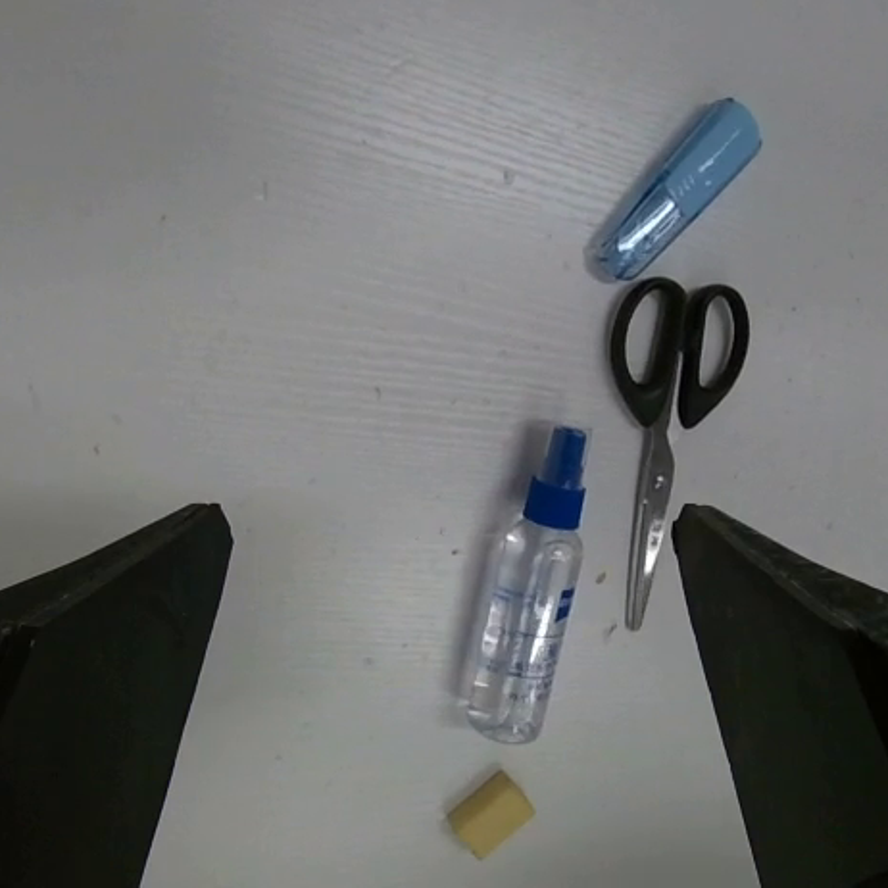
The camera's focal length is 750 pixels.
- What's the biggest dimension of the blue marker at (719,147), in m? Number only.
= 0.085
